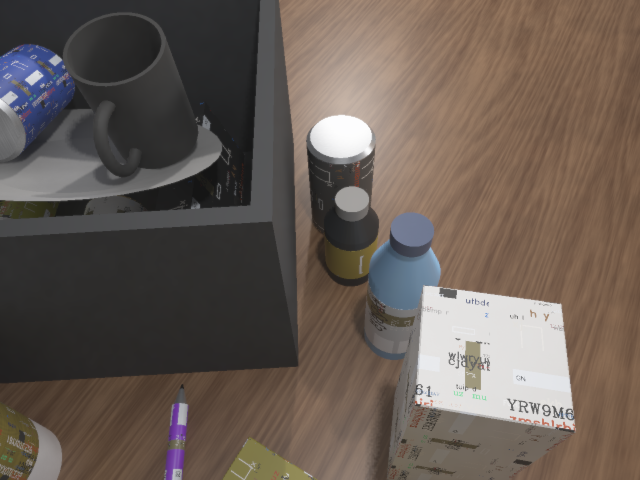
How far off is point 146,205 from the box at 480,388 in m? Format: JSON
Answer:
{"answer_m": 0.452}
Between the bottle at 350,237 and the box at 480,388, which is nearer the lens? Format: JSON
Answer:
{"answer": "box"}
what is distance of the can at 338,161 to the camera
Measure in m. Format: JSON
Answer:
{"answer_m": 0.451}
